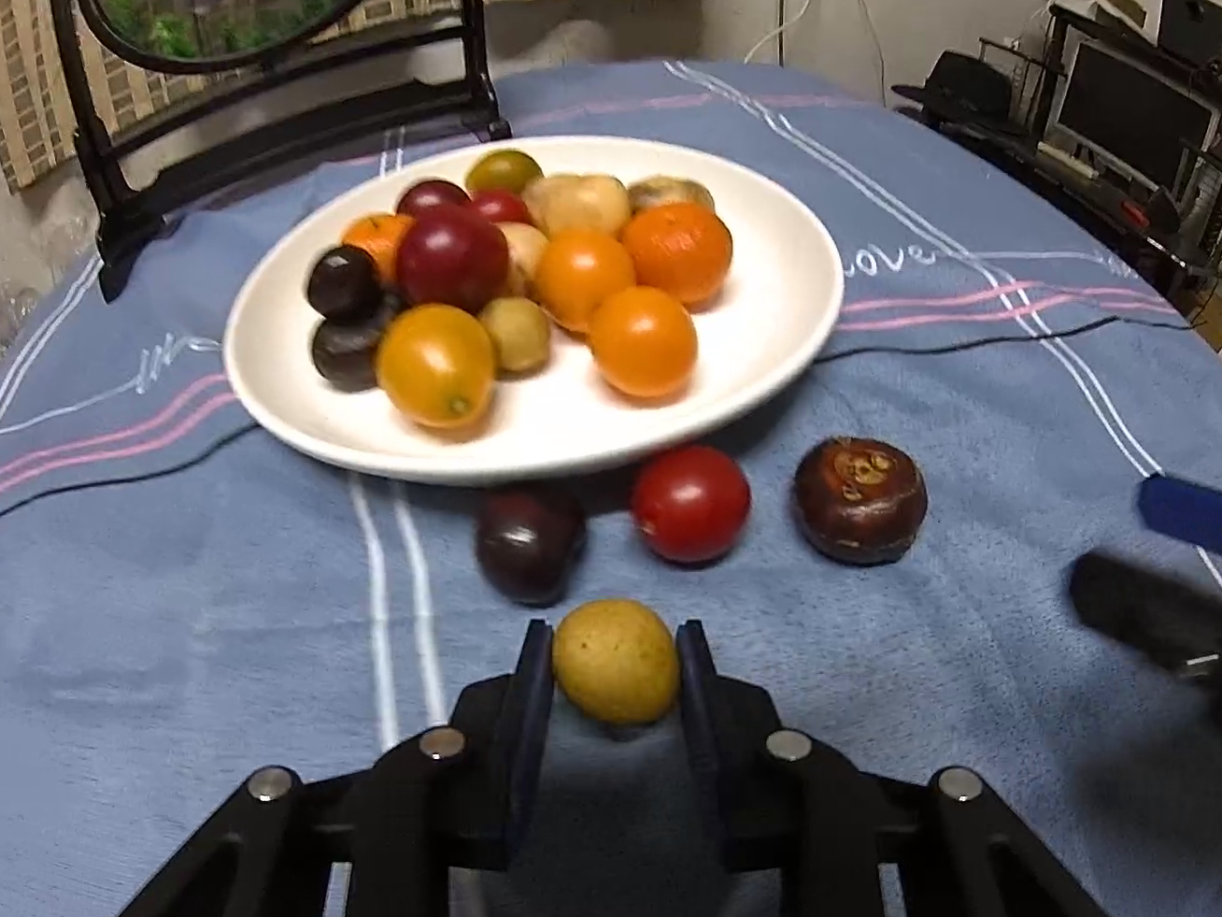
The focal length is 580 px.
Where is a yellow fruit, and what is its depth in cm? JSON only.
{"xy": [615, 661], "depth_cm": 10.6}
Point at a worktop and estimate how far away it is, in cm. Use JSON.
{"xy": [146, 608], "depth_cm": 14.6}
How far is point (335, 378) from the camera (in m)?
0.19
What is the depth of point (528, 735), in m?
0.09
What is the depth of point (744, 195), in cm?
25.6
